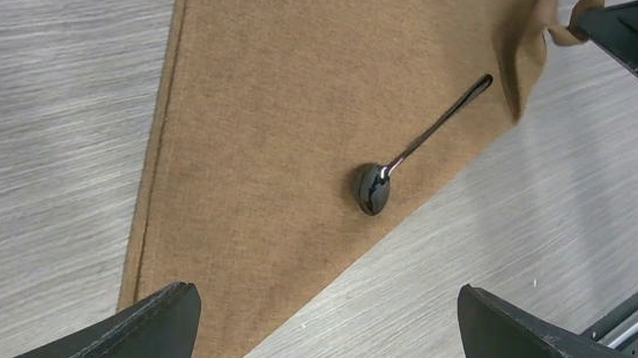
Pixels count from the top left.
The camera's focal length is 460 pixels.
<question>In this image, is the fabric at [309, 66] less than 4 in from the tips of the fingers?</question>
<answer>Nope.</answer>
